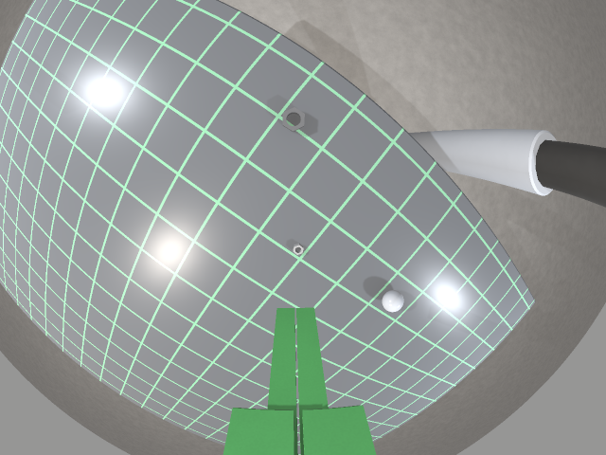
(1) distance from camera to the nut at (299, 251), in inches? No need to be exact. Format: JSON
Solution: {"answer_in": 10}
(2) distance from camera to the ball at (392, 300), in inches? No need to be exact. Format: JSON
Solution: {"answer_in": 10}
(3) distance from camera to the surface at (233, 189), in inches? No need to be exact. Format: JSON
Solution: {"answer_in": 9}
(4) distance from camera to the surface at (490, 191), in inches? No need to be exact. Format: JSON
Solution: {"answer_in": 43}
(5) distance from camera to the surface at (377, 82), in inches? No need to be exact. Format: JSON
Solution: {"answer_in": 36}
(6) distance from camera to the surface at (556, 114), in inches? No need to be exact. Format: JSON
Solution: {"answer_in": 37}
